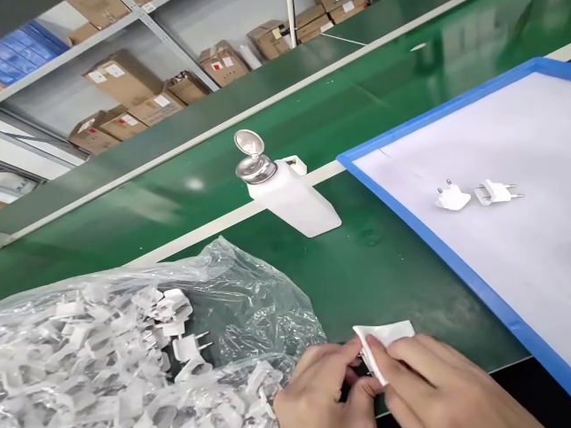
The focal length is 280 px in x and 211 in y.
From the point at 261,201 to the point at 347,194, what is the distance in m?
0.158

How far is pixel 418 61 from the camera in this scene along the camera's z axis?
129.1cm

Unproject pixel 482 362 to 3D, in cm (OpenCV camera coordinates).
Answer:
(17.1, 16.9, 23.4)

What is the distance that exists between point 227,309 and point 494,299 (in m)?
0.311

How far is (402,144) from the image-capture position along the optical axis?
0.393 metres

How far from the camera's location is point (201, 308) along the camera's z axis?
41.8 centimetres

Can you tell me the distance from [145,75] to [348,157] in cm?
327.4

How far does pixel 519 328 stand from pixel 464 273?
0.062 m

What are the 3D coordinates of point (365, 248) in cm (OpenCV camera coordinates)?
(10.1, 5.6, 34.4)

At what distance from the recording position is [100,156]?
1298 mm

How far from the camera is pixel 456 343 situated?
0.249m

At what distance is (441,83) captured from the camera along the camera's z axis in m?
1.408

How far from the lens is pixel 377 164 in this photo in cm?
39.6

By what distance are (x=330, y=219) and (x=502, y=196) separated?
202mm

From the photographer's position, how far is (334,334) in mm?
304

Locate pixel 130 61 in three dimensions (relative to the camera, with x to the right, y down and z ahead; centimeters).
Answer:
(-146.0, -192.9, 268.9)

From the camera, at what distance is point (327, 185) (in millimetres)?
450
